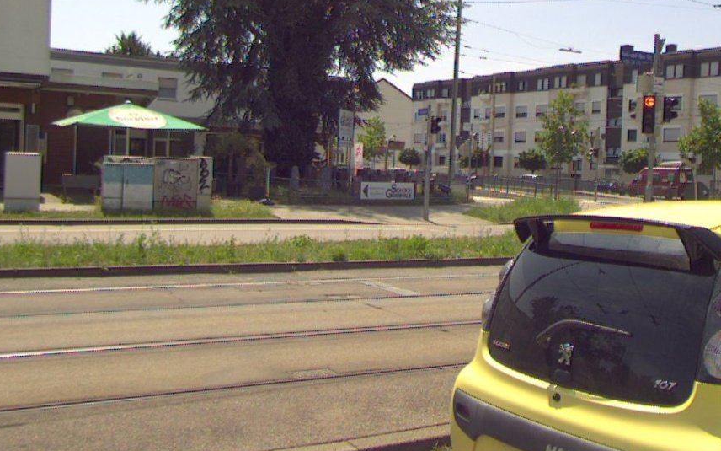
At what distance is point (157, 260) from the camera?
35.3ft

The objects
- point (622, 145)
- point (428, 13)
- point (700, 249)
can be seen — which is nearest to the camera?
point (700, 249)

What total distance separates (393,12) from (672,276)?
32.0 meters

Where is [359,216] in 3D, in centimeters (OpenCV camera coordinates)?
(-4, -26, 2412)

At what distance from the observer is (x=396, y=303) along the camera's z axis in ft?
29.5

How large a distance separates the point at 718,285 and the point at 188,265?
8763mm

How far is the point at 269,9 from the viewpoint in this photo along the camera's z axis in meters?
36.1

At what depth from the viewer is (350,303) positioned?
8826 millimetres

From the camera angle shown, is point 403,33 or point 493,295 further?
point 403,33

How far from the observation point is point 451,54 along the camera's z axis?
145ft

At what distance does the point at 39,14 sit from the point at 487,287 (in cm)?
2533

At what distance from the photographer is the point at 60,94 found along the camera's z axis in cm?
2952

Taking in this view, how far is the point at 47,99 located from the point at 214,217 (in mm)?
11031

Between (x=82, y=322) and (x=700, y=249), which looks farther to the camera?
(x=82, y=322)

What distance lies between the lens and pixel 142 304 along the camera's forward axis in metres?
8.36

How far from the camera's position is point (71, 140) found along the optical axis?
97.6ft

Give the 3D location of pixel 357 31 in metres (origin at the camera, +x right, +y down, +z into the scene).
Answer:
(-0.14, -7.81, 34.45)

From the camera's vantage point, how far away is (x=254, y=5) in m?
34.9

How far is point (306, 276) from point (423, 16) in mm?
29252

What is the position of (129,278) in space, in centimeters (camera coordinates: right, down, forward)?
(-278, 61, 1008)

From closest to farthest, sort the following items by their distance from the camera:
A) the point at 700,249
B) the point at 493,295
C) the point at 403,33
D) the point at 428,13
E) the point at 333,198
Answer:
the point at 700,249 < the point at 493,295 < the point at 333,198 < the point at 403,33 < the point at 428,13

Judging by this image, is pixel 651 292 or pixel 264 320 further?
pixel 264 320

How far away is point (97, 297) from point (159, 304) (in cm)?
79
